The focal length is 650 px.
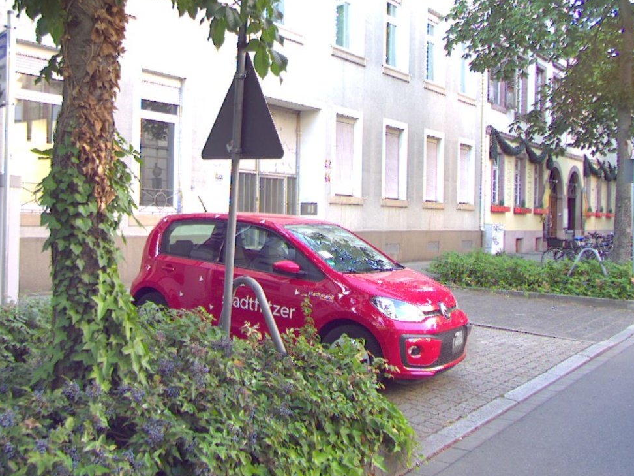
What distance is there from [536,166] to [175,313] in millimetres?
24064

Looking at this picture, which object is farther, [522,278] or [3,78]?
[522,278]

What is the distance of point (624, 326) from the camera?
10262mm

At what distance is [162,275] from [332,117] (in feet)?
31.4

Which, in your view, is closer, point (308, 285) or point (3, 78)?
point (308, 285)

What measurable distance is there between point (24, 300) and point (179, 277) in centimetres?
328

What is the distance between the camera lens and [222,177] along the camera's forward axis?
12.5 meters

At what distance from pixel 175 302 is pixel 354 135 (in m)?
10.7

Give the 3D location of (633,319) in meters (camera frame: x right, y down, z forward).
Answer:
(4.72, 1.18, 10.91)

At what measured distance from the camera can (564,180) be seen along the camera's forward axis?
32219mm

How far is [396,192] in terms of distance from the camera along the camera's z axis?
736 inches

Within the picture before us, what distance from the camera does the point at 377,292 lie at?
553cm

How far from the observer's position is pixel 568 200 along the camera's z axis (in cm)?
3231

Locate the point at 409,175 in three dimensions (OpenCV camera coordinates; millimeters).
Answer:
(2517, -1704, 18955)

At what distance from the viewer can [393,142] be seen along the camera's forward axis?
18.5m

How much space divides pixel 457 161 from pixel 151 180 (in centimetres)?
1142

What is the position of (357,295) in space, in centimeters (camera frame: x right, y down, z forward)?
(32, 47, 567)

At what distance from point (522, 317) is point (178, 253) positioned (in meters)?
5.81

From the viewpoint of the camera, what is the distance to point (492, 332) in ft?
29.7

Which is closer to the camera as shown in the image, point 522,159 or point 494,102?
point 494,102

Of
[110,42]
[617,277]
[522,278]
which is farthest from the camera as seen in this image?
[522,278]

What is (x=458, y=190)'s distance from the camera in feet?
71.4

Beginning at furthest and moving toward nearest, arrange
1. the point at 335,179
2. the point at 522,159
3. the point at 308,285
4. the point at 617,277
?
the point at 522,159 > the point at 335,179 > the point at 617,277 > the point at 308,285
